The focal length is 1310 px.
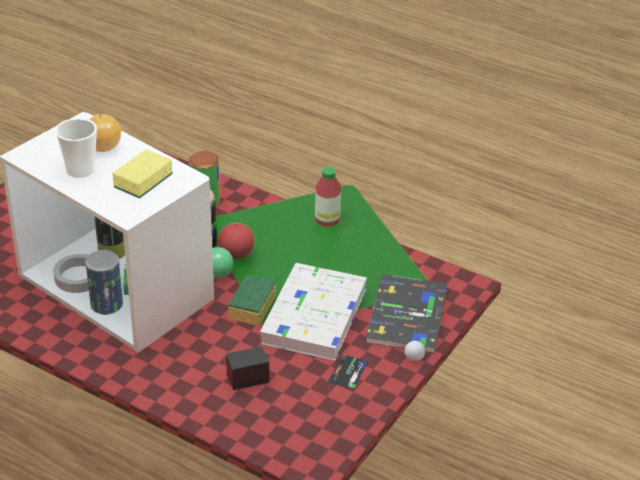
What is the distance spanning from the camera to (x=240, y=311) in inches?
104.40

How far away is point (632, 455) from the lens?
334.4 centimetres

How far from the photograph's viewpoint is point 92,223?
2.871m

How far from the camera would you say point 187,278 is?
2622 millimetres

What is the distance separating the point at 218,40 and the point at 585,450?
2.332 metres

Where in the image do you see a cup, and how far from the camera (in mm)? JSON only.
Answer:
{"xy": [77, 146], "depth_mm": 2479}

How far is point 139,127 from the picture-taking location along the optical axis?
14.751 ft

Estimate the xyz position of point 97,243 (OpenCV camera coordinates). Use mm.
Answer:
(-473, 7, 2794)

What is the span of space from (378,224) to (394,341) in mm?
404

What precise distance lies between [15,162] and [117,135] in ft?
0.675

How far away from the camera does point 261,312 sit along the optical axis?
8.710 ft

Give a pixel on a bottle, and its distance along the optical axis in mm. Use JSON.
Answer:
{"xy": [328, 199], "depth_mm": 2880}

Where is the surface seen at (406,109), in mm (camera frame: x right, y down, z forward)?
(304, -459, 4620)

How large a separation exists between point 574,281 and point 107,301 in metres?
1.720

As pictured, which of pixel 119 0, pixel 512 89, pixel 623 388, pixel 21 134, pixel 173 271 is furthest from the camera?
pixel 119 0

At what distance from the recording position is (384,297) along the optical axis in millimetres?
2717

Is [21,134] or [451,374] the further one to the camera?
[21,134]

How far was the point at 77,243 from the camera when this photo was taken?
112.01 inches

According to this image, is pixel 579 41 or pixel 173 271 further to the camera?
pixel 579 41
